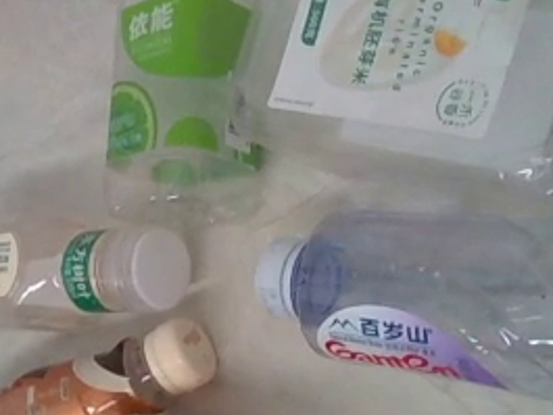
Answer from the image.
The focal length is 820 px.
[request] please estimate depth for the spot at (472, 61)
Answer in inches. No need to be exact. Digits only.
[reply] 11
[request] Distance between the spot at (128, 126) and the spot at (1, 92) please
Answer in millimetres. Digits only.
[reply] 208
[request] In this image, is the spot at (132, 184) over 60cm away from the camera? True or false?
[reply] false
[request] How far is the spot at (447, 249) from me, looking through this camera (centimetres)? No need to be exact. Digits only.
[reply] 27
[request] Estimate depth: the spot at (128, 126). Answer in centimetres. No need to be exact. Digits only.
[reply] 36
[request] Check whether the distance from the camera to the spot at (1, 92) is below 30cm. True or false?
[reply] false
